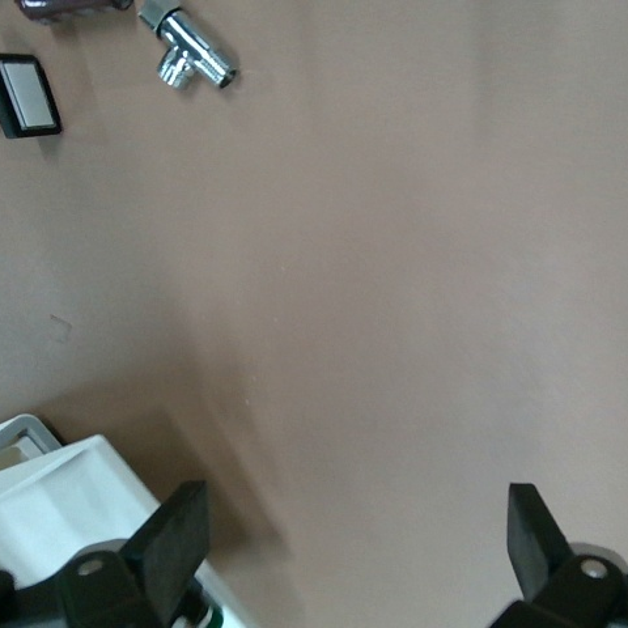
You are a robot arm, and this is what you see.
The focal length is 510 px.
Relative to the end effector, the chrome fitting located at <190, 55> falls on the left.
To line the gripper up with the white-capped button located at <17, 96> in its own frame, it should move 0.230 metres left and 0.191 metres up.
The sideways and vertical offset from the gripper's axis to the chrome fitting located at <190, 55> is 0.107 metres left and 0.205 metres up.
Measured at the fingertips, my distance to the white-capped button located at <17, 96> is 0.347 metres.
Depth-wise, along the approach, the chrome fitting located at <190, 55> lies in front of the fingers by 0.149 metres.
